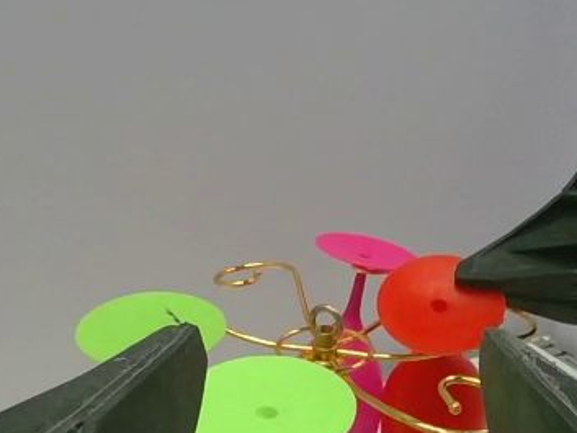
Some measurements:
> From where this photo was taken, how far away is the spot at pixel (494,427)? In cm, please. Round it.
About 12 cm
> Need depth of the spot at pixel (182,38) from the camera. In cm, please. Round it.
About 68 cm
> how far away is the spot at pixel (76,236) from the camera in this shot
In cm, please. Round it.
About 71 cm
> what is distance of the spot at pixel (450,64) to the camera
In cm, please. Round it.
About 83 cm
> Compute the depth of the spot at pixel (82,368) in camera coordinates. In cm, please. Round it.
About 76 cm
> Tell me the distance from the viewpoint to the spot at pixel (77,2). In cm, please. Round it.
About 63 cm
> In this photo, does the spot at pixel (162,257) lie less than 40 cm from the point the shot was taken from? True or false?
False
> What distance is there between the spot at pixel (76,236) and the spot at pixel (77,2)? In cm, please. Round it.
About 23 cm
